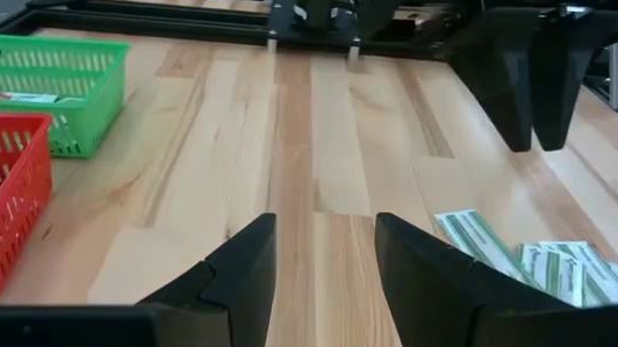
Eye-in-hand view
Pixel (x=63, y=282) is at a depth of 21.6 centimetres.
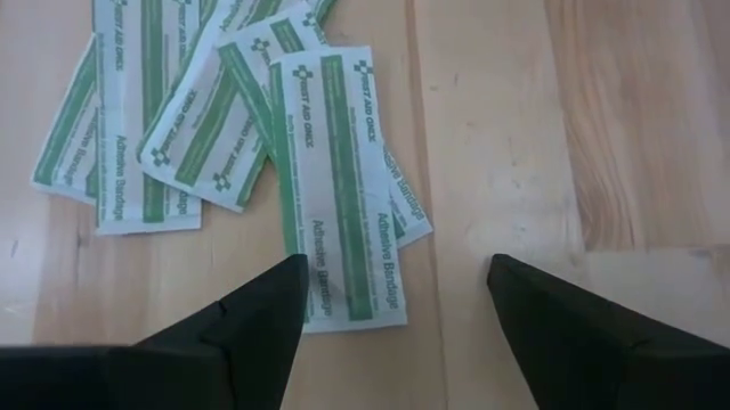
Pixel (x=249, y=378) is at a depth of 6.7 centimetres.
